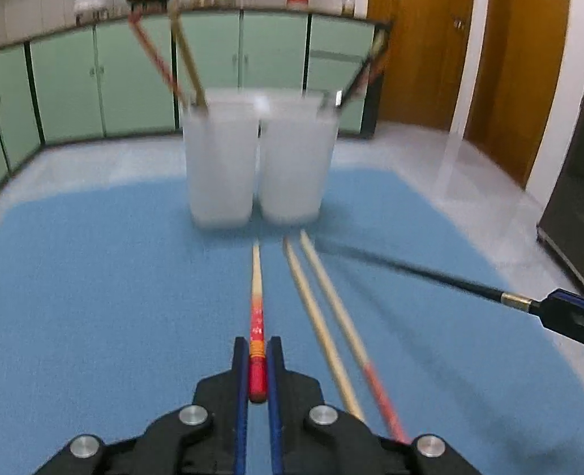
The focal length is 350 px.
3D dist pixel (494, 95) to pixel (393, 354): 2.95 m
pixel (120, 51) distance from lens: 1.59 m
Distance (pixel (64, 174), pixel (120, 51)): 0.77 m
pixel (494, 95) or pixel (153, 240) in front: pixel (153, 240)
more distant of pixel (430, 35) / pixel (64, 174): pixel (430, 35)
